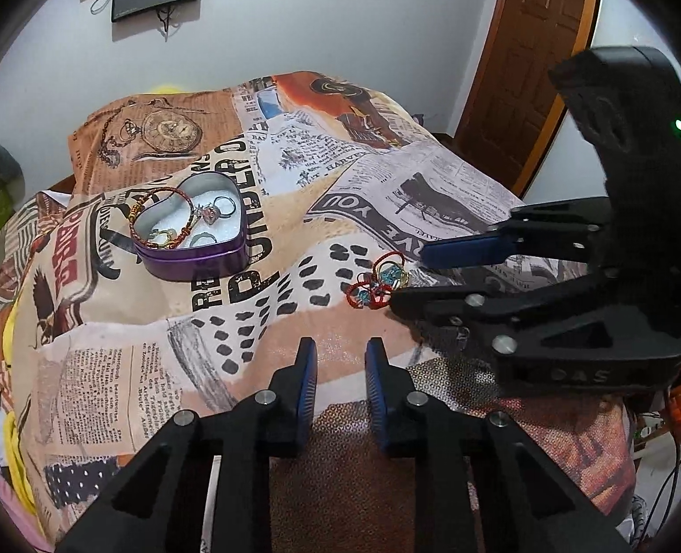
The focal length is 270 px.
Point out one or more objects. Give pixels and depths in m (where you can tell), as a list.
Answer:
- wooden door [519, 81]: 1.165 m
- bedspread [120, 382]: 0.116 m
- screen [151, 4]
- purple heart-shaped tin [196, 254]: 0.170 m

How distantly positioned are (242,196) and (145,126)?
356 mm

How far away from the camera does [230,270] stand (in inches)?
7.52

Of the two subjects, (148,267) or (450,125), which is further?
(450,125)

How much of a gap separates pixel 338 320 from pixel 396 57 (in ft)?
5.926

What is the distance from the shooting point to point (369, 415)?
102mm

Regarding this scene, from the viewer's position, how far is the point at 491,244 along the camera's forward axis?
133 mm

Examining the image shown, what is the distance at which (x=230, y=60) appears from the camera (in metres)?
0.902

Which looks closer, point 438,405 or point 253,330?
point 438,405

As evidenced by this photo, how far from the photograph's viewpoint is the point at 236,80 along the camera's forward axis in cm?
100.7

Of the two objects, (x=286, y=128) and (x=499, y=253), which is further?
(x=286, y=128)

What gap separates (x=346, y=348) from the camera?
0.412 ft

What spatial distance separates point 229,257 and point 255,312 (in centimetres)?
4.6

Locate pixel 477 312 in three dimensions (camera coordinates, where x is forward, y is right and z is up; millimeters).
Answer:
(93, 52, -14)

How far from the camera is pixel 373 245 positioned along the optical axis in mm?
175

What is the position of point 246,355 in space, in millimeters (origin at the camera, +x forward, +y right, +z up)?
(149, -55, -46)

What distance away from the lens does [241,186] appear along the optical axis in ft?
0.826

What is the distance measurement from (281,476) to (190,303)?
13.8 cm
